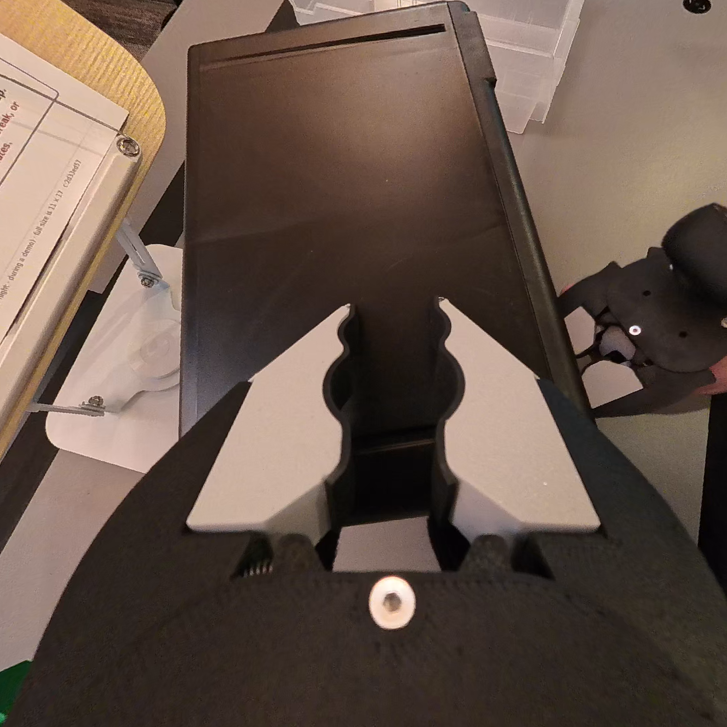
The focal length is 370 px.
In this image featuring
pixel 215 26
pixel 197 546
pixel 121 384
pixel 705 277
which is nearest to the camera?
pixel 197 546

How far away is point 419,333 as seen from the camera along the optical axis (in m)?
0.149

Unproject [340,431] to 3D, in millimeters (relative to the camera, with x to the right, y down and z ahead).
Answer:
(-4, 14, 81)

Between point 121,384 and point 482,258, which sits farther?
point 121,384

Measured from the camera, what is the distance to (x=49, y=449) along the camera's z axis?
0.391 m

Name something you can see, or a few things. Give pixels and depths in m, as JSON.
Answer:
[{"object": "cabinet", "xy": [345, 198], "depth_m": 0.169}, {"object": "grey table", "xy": [623, 170], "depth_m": 0.389}]

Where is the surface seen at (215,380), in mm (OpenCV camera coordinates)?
(-58, 6, 156)

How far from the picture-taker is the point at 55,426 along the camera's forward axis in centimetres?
39.2

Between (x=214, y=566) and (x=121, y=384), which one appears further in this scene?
(x=121, y=384)

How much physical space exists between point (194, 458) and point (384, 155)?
0.157m

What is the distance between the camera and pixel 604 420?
0.330 meters

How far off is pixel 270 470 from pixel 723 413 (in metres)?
0.429

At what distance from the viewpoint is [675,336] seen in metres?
0.198

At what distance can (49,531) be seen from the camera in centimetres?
37.2

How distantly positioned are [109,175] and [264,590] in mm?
274

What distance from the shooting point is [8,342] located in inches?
8.65

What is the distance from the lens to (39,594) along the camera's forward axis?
35.9 cm

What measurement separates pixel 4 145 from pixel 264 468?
0.277 metres
